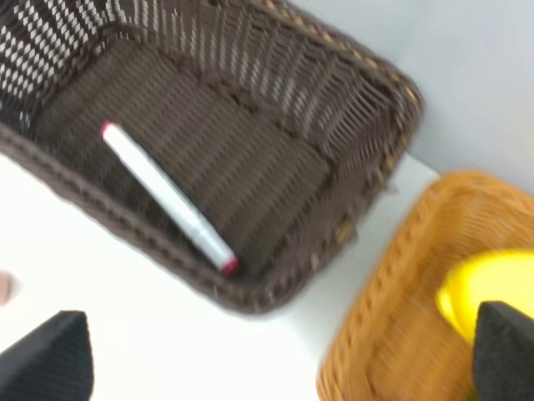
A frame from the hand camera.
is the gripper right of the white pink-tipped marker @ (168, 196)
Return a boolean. true
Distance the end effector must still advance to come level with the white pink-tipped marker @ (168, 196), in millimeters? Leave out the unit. 265
